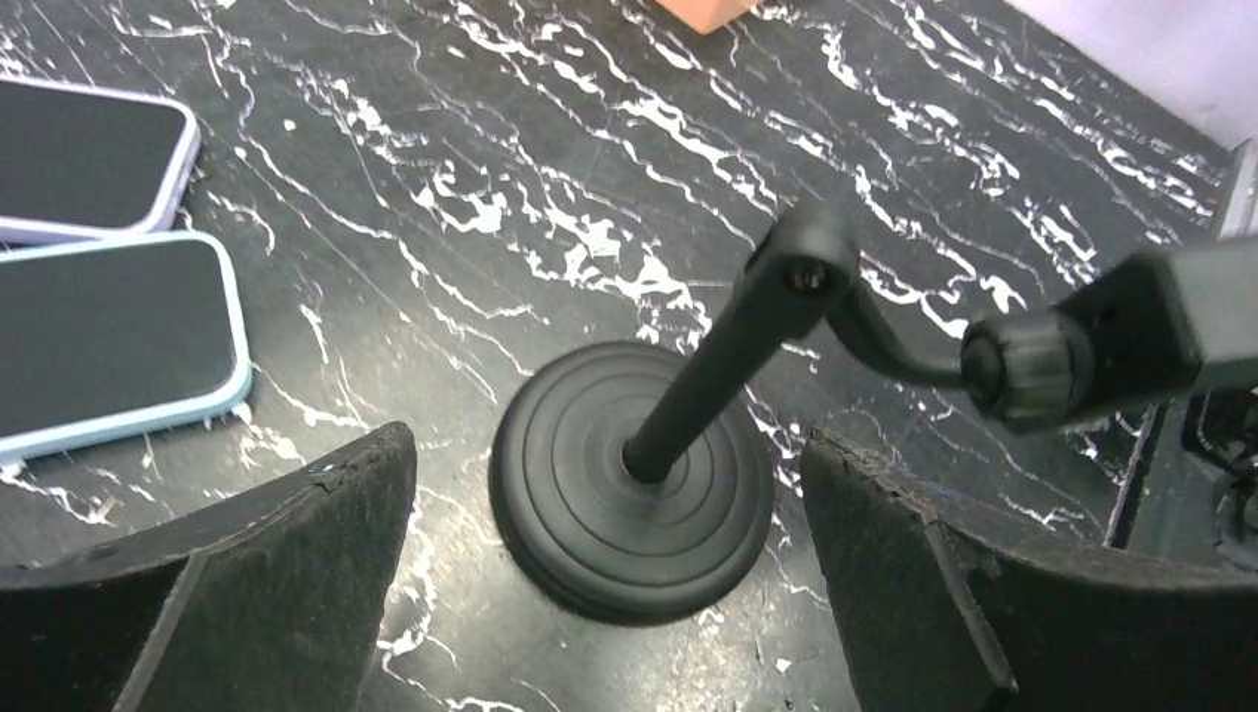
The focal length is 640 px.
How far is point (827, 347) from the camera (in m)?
0.314
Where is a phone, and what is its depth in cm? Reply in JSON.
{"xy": [123, 347], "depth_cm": 22.0}
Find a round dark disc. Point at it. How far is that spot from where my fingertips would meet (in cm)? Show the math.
Where the fingertips would meet: at (607, 439), depth ≈ 14.9 cm
Round dark disc: at (635, 549), depth ≈ 22.9 cm
Forward = object depth - fingertip depth = 22.9 - 14.9 = 8.0 cm
Right of the fingertips ≈ 0.9 cm
Down from the fingertips ≈ 4.9 cm
Total distance = √(forward² + right² + down²) = √(8.0² + 0.9² + 4.9²) = 9.4 cm
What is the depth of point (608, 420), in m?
0.249
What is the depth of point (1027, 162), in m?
0.441
